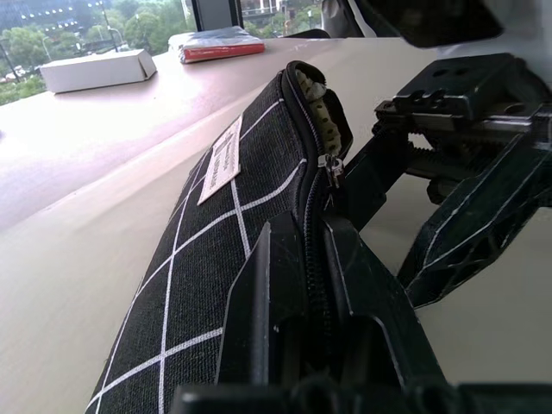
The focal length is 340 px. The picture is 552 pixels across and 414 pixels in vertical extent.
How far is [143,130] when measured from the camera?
384mm

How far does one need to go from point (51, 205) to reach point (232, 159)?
0.20 m

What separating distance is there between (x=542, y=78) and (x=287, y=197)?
0.11 m

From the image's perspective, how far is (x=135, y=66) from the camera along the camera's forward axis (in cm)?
56.1

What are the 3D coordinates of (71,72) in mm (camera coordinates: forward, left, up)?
(564, 343, 229)

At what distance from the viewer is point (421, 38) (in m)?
0.13

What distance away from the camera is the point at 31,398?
14.6 centimetres

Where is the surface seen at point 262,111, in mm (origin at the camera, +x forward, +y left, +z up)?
(155, 5, 44)

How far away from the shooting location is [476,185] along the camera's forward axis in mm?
109

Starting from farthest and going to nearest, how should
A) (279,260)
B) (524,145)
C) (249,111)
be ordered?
(249,111) > (524,145) > (279,260)

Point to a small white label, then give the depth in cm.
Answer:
(221, 160), 16.3 cm

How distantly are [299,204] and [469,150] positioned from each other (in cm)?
9.0

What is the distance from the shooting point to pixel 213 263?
0.387 ft

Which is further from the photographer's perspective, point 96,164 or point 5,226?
point 96,164

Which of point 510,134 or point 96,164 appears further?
point 96,164

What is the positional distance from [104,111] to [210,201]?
400 mm

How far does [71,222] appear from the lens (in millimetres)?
250

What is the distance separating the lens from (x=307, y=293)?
65 mm
